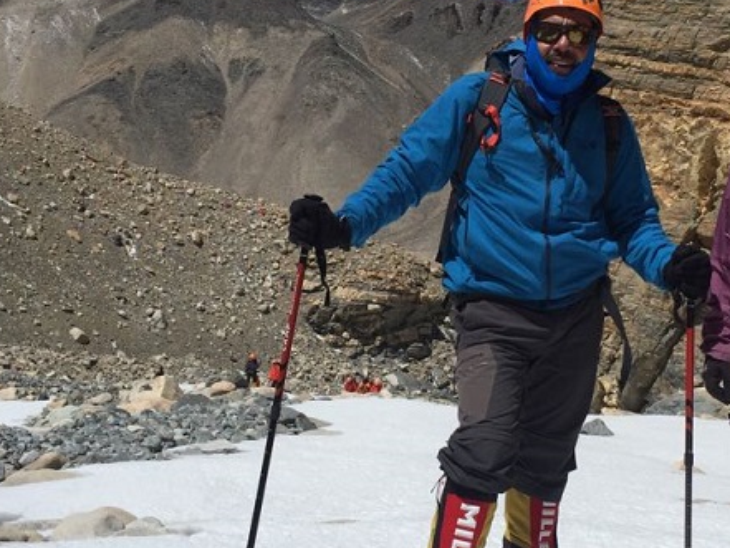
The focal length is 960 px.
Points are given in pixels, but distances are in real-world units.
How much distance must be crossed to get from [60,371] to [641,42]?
1562 centimetres

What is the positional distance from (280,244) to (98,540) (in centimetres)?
2730

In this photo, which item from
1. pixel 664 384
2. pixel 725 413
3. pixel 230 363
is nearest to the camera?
pixel 725 413

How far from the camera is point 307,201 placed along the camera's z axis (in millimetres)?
3237

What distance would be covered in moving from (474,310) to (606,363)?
1922 cm

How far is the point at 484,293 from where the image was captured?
11.0 ft

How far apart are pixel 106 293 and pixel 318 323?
5824mm

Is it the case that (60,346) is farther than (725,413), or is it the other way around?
(60,346)

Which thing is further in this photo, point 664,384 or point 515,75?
point 664,384

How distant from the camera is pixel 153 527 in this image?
4824mm

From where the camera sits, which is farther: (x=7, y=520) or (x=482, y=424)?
(x=7, y=520)

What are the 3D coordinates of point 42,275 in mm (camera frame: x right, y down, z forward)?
(-8504, 34, 26738)

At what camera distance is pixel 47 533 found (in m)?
5.02

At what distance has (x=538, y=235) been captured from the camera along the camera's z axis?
3268 mm

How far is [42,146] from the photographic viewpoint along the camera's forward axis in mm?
31963

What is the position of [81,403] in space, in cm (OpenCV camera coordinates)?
(-365, 168, 1306)

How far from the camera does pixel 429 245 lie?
63517 millimetres

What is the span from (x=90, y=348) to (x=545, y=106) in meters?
22.9

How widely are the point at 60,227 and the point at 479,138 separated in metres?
27.0

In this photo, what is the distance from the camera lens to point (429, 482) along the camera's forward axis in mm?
6518

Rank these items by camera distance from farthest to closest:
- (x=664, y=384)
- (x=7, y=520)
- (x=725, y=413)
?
(x=664, y=384) → (x=725, y=413) → (x=7, y=520)

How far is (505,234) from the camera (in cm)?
331

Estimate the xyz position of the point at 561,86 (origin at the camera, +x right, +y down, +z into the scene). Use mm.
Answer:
(695, -662, 3320)
